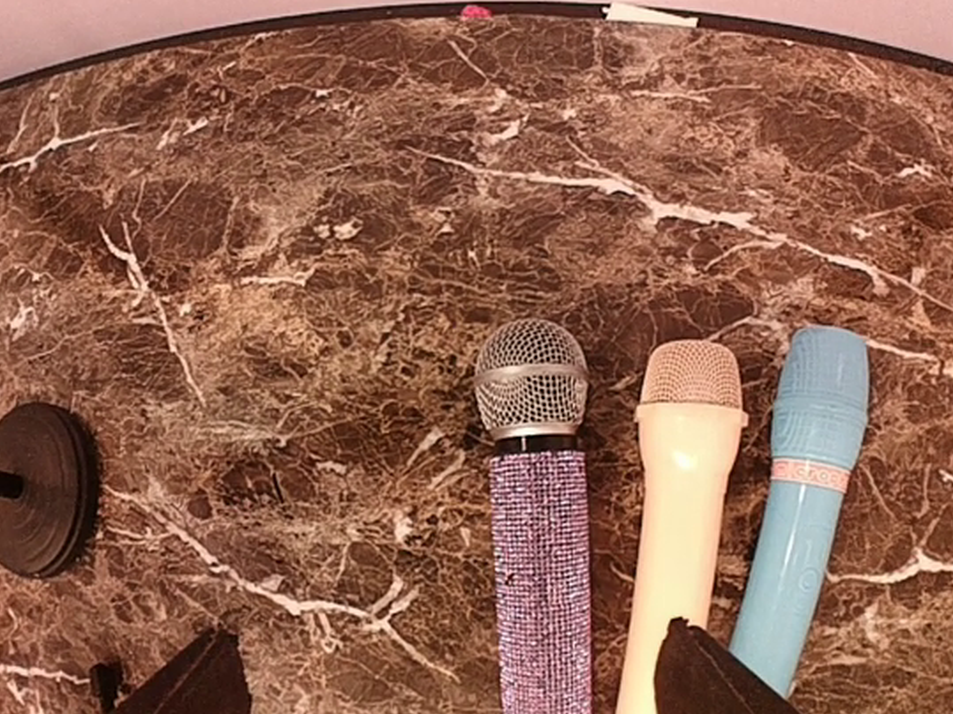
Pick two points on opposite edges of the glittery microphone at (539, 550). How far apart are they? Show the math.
True size ≈ 3.7 cm
Edges: (495, 551), (587, 549)
Apparent size = √((587 − 495)² + (551 − 549)²) = 92 px
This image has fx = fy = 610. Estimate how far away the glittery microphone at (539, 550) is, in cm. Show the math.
Distance from the camera = focal length × true size / apparent size = 610 × 3.7 / 92 = 24.5 cm
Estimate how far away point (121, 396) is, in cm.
33.1
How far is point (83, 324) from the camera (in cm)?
35.3
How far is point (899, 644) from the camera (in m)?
0.218
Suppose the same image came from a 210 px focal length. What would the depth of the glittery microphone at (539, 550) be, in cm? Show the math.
Distance from the camera = focal length × true size / apparent size = 210 × 3.7 / 92 = 8.4 cm
